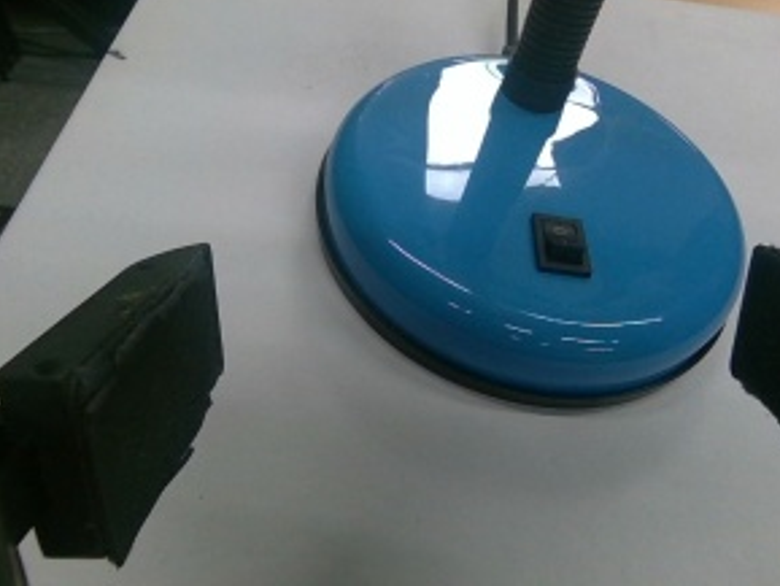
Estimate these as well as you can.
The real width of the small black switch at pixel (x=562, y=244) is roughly 15 mm.
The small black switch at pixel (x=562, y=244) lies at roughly 163 mm from the camera.
